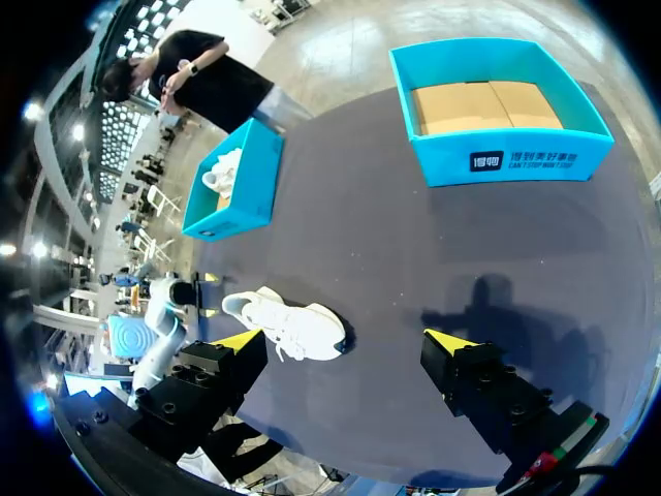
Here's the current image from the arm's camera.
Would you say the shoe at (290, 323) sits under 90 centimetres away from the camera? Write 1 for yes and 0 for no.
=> 1
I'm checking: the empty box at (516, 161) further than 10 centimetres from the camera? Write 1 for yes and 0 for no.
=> 1
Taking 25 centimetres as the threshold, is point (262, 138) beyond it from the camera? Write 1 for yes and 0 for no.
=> 1
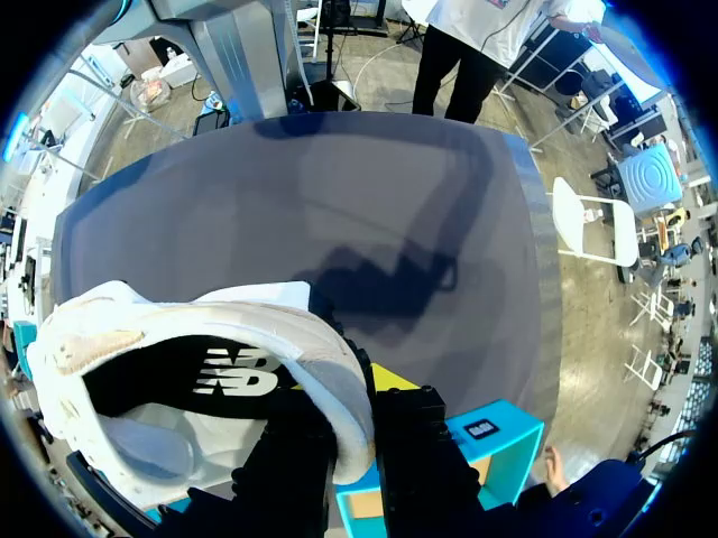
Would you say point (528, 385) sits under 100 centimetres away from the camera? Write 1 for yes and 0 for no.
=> 1
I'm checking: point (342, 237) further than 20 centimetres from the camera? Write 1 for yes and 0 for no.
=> 1
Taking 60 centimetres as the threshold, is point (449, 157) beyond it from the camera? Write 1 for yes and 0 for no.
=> 0
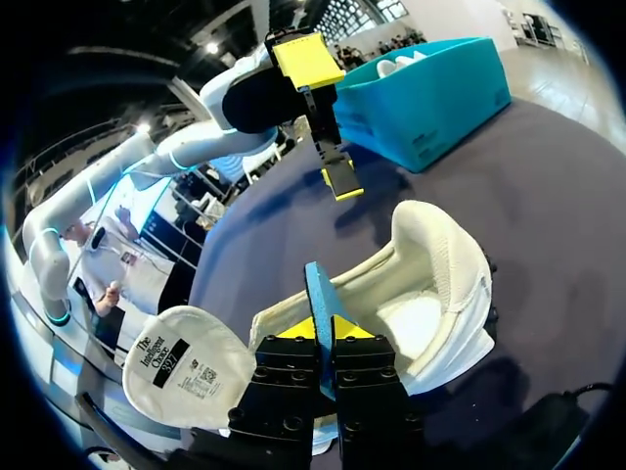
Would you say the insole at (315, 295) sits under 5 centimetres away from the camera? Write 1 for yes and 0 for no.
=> 0
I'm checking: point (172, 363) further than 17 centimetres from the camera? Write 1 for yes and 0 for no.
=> 0
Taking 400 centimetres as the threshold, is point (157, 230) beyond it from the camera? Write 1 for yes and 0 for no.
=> 0
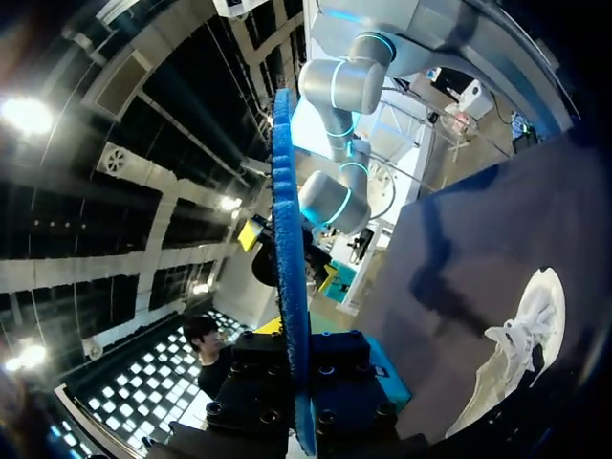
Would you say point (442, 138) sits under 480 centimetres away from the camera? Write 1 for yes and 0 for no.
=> 1
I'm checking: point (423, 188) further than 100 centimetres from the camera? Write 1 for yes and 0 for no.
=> 1
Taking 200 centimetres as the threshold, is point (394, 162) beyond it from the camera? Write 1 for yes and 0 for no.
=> 1
